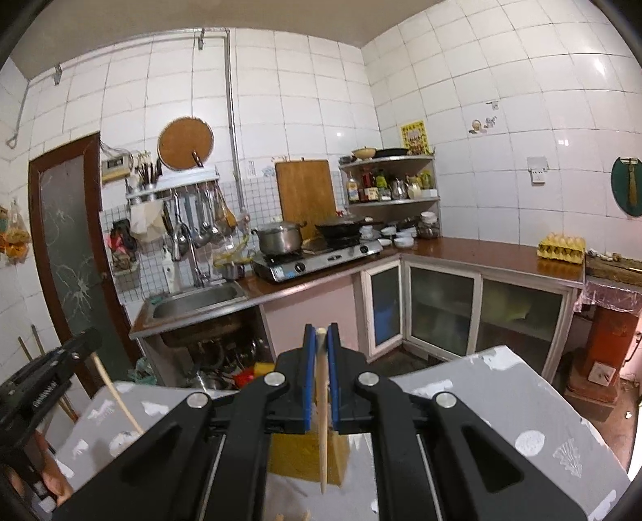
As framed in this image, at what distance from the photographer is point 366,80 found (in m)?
1.95

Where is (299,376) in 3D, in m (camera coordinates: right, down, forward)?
(-0.007, 0.040, 0.080)

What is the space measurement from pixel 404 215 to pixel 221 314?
1.64m

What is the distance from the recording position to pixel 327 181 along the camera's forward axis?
6.018ft

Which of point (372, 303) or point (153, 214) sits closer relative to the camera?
point (153, 214)

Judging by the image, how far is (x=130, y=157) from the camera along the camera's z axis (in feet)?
3.60

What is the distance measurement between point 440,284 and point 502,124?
3.789 ft

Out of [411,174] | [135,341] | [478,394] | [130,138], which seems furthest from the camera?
[411,174]

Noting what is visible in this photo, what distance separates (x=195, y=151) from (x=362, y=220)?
1131mm

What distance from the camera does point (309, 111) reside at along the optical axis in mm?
1713

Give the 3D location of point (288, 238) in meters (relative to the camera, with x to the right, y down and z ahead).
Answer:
(-0.170, -0.118, 1.319)

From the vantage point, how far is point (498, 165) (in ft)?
4.18

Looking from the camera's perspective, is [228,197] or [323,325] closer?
[323,325]

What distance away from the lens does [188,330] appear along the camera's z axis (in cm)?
100.7

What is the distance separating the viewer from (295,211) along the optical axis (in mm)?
1725

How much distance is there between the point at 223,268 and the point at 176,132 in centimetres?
93.9

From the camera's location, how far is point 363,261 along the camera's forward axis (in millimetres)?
1429

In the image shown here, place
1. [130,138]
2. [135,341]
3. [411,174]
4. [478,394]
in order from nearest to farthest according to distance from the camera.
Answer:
[478,394] → [130,138] → [135,341] → [411,174]

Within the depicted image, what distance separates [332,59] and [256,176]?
54.54 inches

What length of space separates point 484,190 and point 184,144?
6.552 feet

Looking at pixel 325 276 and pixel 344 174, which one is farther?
pixel 344 174

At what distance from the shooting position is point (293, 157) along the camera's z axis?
1696 mm

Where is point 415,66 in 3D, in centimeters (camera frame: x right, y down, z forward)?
(77.9, -160.4, 149.9)
